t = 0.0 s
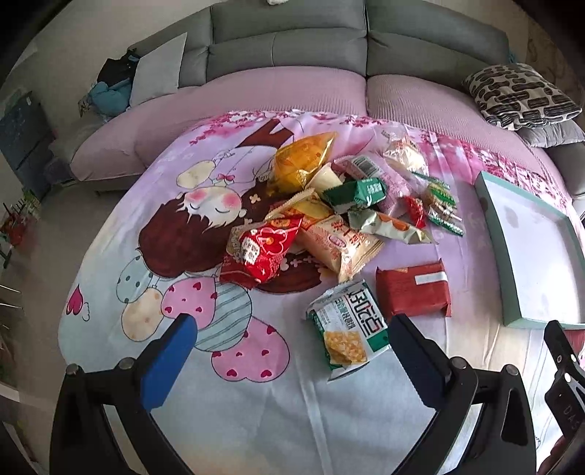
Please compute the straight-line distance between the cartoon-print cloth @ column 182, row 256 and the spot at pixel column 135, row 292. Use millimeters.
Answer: ~74 millimetres.
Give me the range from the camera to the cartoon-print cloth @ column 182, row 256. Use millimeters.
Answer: ~235 millimetres.
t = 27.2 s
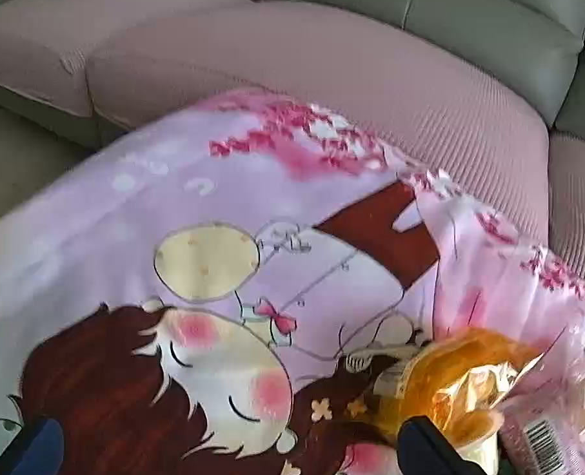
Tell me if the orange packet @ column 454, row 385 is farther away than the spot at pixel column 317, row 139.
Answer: No.
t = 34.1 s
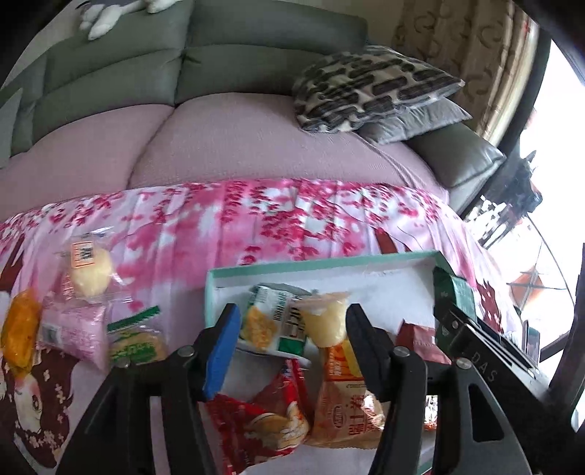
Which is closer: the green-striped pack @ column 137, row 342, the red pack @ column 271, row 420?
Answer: The red pack.
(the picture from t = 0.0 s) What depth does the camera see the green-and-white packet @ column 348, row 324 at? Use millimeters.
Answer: ~163 millimetres.
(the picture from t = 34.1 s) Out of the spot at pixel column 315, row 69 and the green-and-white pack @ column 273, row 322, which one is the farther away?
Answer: The spot at pixel column 315, row 69.
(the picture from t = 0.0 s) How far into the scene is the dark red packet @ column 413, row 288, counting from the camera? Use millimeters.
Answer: ~172 millimetres.
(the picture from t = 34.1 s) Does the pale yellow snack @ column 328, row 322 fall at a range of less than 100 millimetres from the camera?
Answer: No.
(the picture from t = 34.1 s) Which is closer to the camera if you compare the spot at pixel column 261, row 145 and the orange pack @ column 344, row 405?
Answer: The orange pack @ column 344, row 405.
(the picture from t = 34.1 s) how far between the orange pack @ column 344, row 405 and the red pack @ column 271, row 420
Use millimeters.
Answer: ~54 millimetres.
